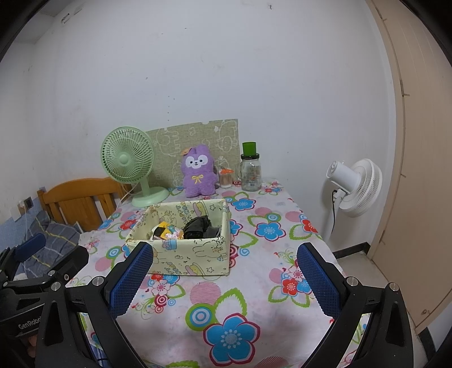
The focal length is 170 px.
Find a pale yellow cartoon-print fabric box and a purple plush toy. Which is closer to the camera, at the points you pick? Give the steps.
Pale yellow cartoon-print fabric box: pixel (190, 257), depth ≈ 29.1 cm
Purple plush toy: pixel (197, 166), depth ≈ 66.8 cm
Depths: 29.1 < 66.8
Closer: pale yellow cartoon-print fabric box
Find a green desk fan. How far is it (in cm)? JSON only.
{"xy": [127, 150], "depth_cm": 51.7}
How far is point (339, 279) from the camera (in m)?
0.063
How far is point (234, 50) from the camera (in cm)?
56.3
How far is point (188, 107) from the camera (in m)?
0.670
